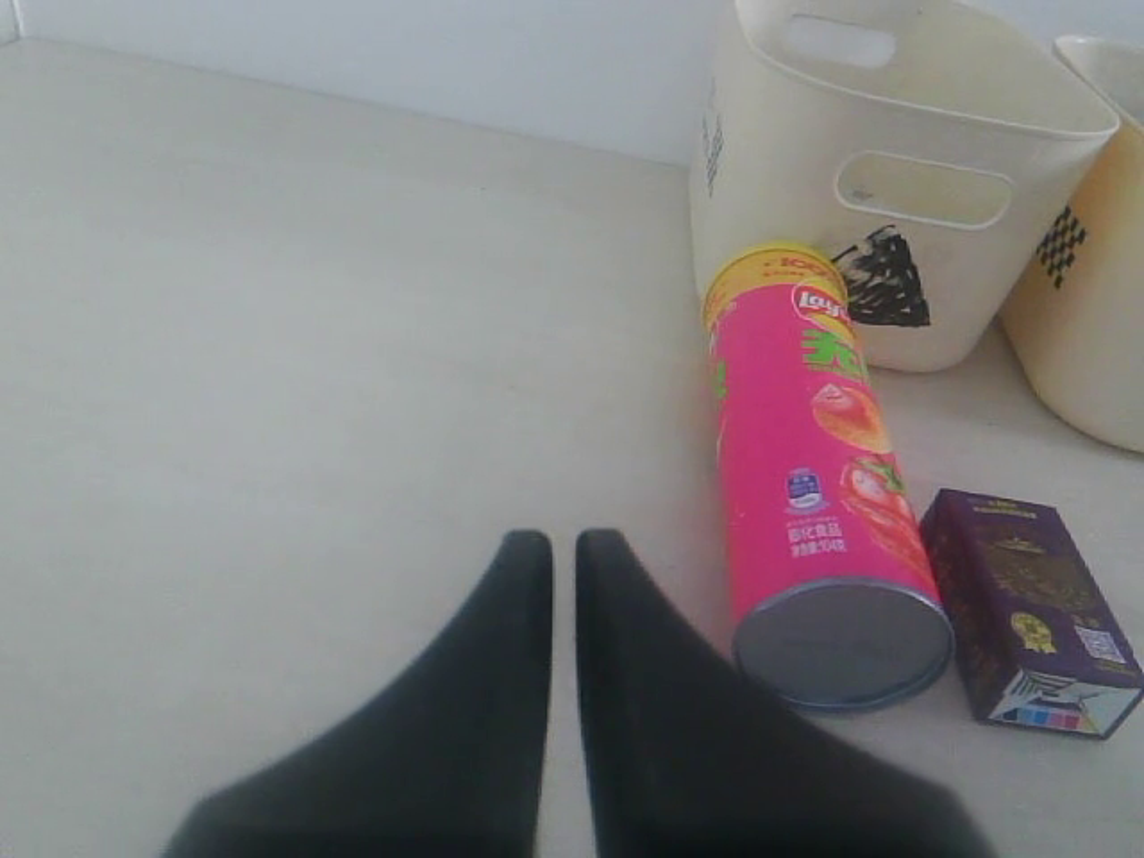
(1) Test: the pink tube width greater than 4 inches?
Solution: No.
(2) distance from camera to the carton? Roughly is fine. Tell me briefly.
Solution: The camera sees the carton at a depth of 12 inches.
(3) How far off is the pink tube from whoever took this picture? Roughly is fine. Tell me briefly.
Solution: The pink tube has a depth from the camera of 12 inches.
